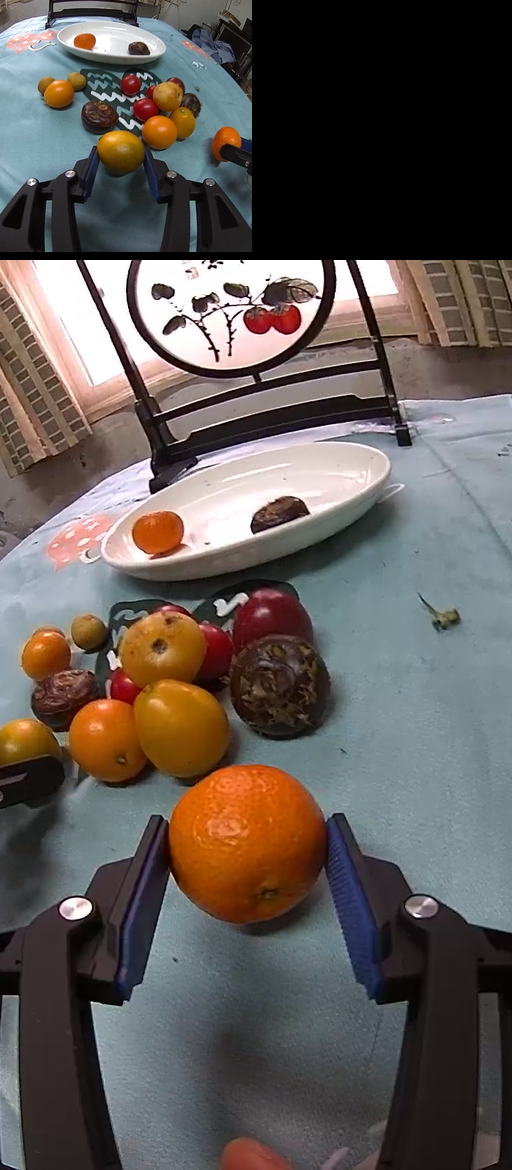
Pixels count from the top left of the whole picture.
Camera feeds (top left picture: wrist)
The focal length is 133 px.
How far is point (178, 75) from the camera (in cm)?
26.0
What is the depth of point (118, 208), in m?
0.100
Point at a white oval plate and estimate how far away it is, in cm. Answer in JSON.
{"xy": [111, 57], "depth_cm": 19.2}
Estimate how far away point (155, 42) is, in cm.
30.6
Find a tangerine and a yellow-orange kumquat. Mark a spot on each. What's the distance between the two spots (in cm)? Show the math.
Tangerine: at (84, 41), depth: about 21.7 cm
Yellow-orange kumquat: at (120, 151), depth: about 10.1 cm
Gap across the image: about 18.1 cm
Depth gap = 21.7 - 10.1 = 11.6 cm
Total distance = sqrt(gap across the image^2 + depth gap^2) = sqrt(18.1^2 + 11.6^2) = 21.5 cm
